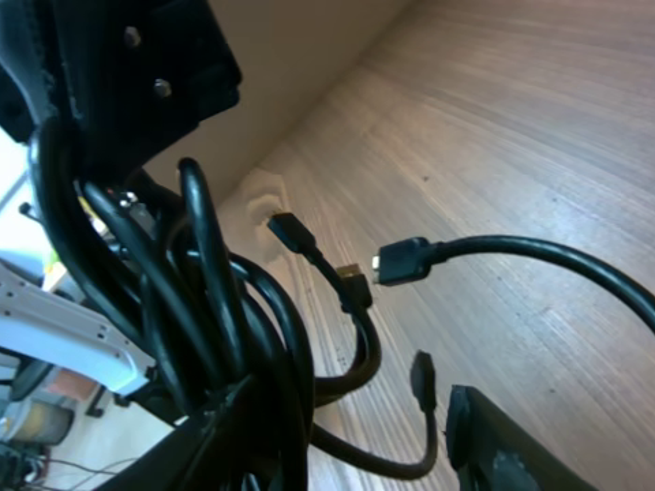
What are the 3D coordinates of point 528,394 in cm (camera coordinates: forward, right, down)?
(37.6, 17.7, 13.1)

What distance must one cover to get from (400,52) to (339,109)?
0.525 ft

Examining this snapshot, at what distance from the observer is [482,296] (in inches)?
17.95

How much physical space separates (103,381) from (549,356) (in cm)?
44.8

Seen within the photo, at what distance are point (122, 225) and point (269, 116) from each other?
2.964 feet

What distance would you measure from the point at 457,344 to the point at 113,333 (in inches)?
14.51

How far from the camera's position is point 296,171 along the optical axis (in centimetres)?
87.8

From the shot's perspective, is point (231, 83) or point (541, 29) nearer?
point (231, 83)

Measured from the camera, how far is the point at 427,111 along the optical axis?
2.253 feet

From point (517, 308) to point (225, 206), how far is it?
74.6 cm

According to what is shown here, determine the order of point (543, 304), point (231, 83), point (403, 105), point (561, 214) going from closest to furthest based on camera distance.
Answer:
point (231, 83) < point (543, 304) < point (561, 214) < point (403, 105)

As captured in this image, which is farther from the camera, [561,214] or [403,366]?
[403,366]

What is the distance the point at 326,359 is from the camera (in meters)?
0.56

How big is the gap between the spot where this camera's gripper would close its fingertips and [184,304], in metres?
0.05

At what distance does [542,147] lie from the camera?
500 mm

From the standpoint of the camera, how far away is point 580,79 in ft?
1.68

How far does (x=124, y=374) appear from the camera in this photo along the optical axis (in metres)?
0.48

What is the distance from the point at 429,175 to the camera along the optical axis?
1.993ft

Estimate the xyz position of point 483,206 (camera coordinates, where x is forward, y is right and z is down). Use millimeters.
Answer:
(516, 187, -46)

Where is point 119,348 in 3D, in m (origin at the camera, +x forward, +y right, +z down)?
(0.487, -0.222, 0.111)

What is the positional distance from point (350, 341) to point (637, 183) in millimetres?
355

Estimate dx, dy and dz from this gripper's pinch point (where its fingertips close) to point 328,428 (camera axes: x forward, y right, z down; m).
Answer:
(0.413, -0.004, 0.176)

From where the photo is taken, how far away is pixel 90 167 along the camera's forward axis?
13.8cm

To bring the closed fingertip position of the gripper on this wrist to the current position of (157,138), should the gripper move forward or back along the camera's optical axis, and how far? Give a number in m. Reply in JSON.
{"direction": "forward", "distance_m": 0.076}

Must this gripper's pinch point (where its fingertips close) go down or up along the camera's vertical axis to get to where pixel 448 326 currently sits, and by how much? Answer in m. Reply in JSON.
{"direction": "down", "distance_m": 0.052}

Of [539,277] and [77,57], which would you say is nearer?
[77,57]

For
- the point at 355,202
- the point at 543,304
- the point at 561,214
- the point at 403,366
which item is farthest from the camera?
the point at 355,202
